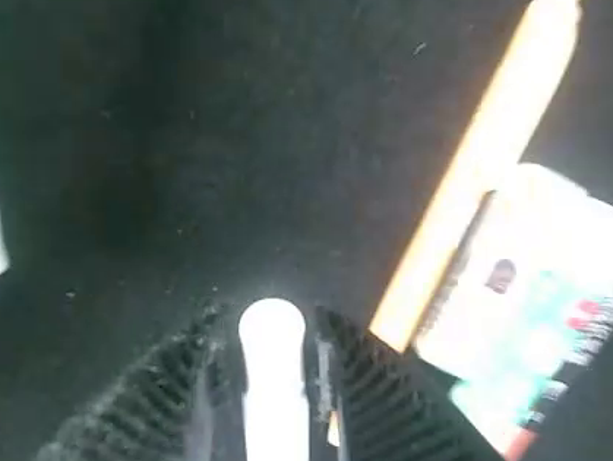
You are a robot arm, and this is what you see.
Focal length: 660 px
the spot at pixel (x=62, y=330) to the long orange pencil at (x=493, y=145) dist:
14 centimetres
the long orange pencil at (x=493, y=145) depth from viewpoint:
20 centimetres
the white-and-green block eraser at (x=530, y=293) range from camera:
20 centimetres
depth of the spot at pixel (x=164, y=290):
20 centimetres
